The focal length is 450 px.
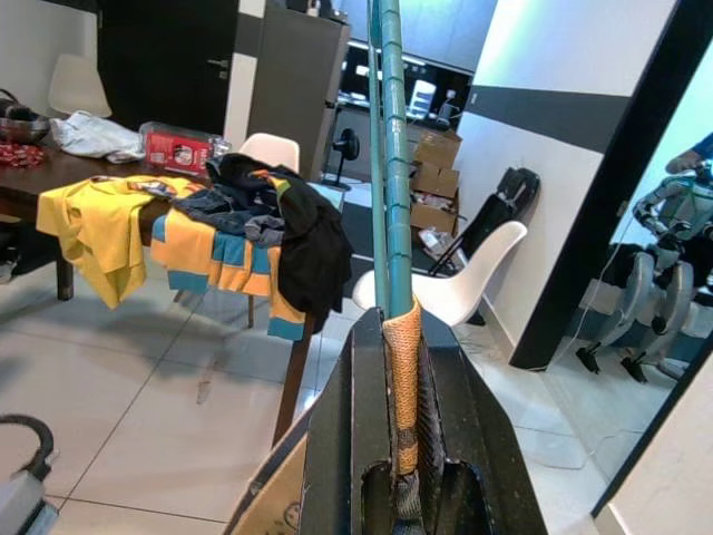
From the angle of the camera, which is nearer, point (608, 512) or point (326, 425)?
point (326, 425)

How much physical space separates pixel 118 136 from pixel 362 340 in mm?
1478

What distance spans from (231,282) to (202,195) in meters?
0.23

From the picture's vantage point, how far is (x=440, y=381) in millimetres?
77

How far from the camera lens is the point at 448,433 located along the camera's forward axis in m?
0.07

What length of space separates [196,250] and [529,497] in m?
0.97

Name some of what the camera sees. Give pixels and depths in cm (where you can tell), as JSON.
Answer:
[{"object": "dark table", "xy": [61, 166], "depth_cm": 113.2}, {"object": "hanger", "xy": [390, 167]}]

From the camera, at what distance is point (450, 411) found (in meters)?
0.07

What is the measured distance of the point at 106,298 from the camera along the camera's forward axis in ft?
3.40

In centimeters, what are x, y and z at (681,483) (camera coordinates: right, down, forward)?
(81.0, 54.7, 112.6)

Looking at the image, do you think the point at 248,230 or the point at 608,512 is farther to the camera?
the point at 608,512

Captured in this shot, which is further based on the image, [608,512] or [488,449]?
[608,512]

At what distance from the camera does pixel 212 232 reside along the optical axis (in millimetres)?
954

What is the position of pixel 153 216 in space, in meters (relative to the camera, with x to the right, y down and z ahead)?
(-0.441, -0.102, 0.973)

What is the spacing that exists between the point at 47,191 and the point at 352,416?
114.9 centimetres

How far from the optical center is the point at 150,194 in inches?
41.40

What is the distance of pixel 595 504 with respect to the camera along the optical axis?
4.797 feet

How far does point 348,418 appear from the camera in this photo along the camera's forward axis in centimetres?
7.3
